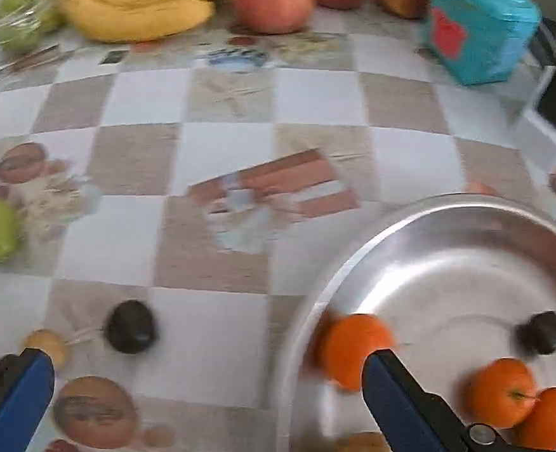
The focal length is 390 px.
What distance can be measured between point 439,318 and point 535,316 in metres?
0.06

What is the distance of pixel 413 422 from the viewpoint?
0.08 meters

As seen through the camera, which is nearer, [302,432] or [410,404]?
[410,404]

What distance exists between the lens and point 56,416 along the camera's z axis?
169 millimetres

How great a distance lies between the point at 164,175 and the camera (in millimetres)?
245

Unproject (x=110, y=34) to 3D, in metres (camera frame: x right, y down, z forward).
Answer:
(-0.148, -0.182, 0.307)

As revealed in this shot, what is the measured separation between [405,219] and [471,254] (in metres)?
0.06

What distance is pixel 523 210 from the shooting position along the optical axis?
19.9 cm

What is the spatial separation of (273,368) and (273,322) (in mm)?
24

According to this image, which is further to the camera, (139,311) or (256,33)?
(256,33)

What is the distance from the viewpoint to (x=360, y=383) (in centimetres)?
16.4

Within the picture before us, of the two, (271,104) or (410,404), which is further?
(271,104)

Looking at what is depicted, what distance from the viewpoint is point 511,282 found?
0.21 metres

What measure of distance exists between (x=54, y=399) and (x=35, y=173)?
0.17m

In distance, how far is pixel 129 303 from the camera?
0.18m

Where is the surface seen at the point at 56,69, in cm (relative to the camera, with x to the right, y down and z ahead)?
(-20.4, -15.4, 30.6)

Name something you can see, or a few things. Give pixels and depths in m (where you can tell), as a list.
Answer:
- dark fruit (538, 332)
- teal box (483, 23): 0.240 m
- steel tray (546, 273)
- small brown fruit (47, 345)

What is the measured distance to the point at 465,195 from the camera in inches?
7.93
